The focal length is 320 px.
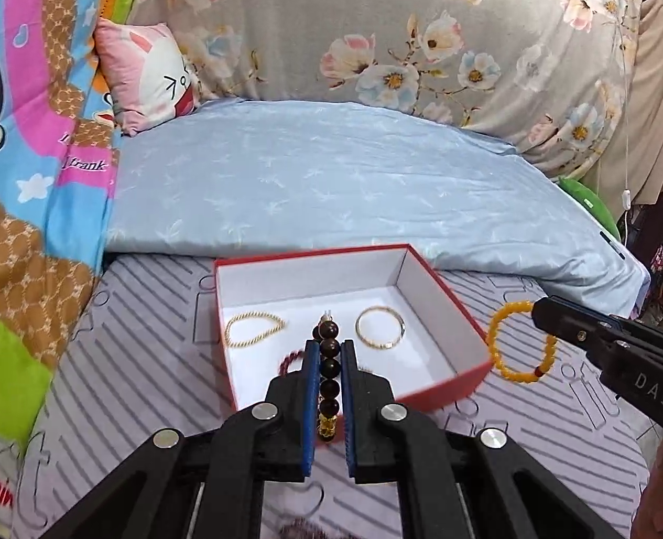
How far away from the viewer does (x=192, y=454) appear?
0.064 metres

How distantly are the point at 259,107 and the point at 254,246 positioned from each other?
71.2cm

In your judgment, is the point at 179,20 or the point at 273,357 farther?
the point at 179,20

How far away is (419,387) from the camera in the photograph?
29.6cm

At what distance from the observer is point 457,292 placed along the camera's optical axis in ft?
1.379

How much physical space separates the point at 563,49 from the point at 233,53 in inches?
47.36

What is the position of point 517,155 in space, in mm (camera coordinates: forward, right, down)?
(1072, 738, -448)

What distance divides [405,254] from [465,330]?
0.416 ft

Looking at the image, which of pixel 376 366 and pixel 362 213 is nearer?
pixel 376 366

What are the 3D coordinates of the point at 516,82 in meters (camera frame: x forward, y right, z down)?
(0.908, 0.693, -0.693)

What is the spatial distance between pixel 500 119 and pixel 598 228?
0.554m

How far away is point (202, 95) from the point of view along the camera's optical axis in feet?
3.083

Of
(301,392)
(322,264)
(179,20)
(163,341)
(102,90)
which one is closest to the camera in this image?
(301,392)

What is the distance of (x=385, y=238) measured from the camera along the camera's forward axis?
439 millimetres

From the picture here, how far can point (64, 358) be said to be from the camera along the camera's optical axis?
9.45 inches

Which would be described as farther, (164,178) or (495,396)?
(164,178)

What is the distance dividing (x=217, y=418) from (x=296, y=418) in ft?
0.668

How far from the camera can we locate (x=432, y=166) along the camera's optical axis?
0.756m

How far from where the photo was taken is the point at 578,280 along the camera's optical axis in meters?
0.488

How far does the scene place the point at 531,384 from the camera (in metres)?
0.304

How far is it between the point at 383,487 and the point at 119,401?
0.782 ft

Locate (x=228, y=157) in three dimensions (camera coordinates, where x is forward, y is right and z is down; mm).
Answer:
(589, -203, -222)

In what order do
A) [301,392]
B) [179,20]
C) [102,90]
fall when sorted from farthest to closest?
[179,20] > [102,90] > [301,392]
